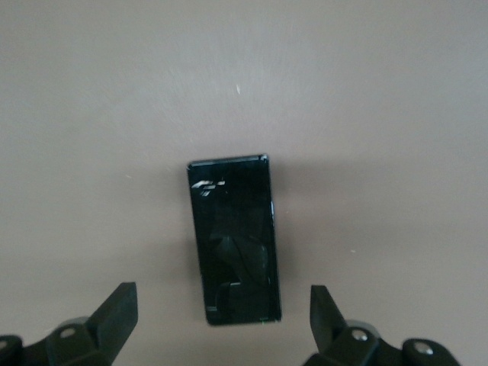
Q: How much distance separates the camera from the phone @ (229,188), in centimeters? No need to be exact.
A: Estimated at 25 cm.
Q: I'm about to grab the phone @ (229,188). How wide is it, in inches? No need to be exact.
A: 3 in wide.
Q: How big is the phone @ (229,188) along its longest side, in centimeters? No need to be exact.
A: 15 cm, roughly.
